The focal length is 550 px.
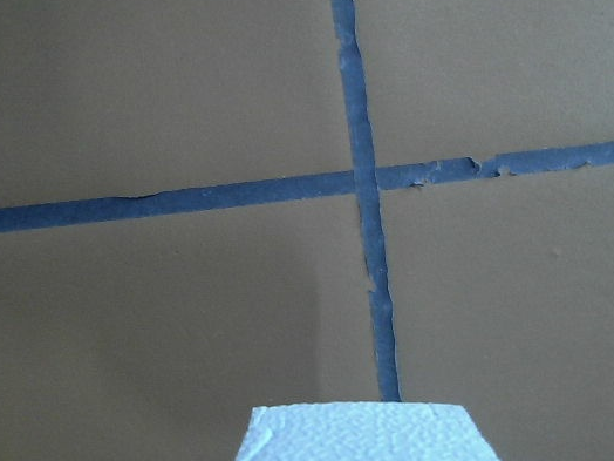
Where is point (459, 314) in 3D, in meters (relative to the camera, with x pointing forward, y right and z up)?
(0.236, 0.067, -0.037)

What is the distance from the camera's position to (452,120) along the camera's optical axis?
0.238 metres

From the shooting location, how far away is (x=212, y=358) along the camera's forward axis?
231mm

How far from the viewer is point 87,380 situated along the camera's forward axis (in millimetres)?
229

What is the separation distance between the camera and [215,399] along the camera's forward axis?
0.758ft

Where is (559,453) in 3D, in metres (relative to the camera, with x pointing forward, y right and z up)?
(0.237, 0.112, -0.099)

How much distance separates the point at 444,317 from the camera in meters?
0.236

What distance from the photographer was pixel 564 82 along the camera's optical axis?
241 mm

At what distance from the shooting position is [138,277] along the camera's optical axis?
231 millimetres

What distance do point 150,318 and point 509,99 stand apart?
182 millimetres

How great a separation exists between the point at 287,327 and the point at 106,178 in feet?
0.324

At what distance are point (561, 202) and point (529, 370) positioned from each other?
0.249ft

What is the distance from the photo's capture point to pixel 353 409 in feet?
0.468

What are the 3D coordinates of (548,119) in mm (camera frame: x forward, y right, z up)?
(240, 108, 50)

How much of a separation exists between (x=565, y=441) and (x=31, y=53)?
0.284 metres

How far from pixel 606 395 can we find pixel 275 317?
152mm

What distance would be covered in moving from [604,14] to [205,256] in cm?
20.7

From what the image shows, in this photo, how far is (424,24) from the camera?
0.783 ft
